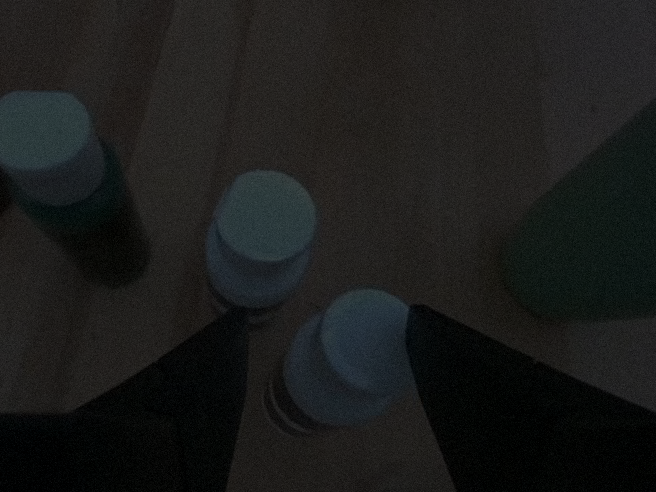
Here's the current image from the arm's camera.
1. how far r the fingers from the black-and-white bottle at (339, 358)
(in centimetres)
1.2
